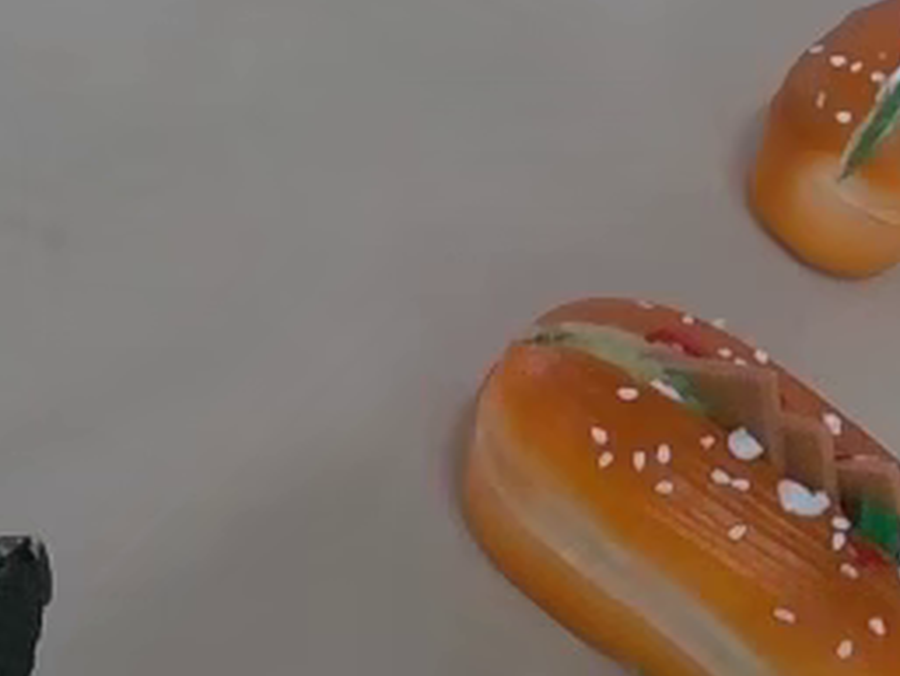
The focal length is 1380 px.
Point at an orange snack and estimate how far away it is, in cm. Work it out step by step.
Position in the image: (656, 485)
Opposite edges: (626, 660), (829, 405)
Span in pixels = √((829 - 626)² + (660 - 405)²) = 326 px
True span ≈ 4.7 cm
Depth = focal length · true span / span in pixels = 1380 · 4.7 / 326 = 19.9 cm
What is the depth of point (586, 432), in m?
0.192
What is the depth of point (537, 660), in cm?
19.9
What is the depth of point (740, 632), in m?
0.187
